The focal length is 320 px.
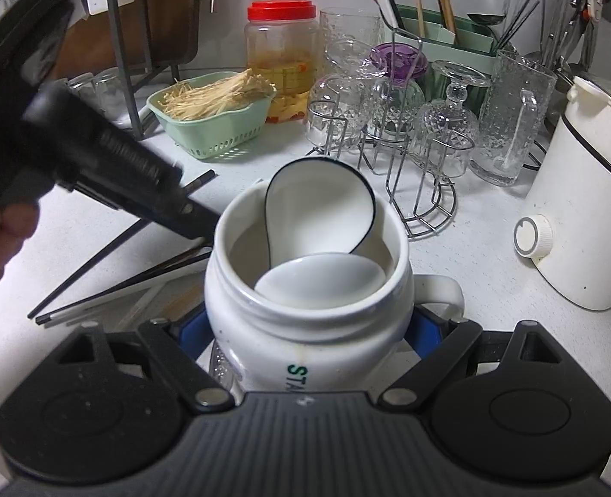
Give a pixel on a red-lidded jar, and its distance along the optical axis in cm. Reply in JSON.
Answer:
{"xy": [283, 48], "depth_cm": 34.4}

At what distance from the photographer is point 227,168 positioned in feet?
1.11

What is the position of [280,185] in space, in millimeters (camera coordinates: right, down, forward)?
(-9, -24, 119)

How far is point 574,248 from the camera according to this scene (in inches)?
7.86

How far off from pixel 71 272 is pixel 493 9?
2.097ft

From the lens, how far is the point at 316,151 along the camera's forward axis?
359 mm

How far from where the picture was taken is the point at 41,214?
28.1 centimetres

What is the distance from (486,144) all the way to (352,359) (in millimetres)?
339

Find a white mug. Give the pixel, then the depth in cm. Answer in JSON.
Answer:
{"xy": [306, 341], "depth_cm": 9.0}

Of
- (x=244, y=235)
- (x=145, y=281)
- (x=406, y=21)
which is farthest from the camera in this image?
(x=406, y=21)

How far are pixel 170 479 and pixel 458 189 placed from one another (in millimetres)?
365

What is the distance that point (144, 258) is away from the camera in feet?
0.82

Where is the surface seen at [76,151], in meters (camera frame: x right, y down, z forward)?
(-0.098, -0.039, 0.105)

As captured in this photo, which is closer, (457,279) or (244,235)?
(244,235)

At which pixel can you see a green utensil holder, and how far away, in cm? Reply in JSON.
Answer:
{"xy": [444, 33], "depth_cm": 30.4}

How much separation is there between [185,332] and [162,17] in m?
0.45

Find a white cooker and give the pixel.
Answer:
[590, 220]

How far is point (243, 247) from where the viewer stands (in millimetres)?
115

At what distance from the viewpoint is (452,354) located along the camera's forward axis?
2.89 inches

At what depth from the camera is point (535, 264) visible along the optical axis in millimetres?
246

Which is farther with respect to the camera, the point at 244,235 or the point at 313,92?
the point at 313,92
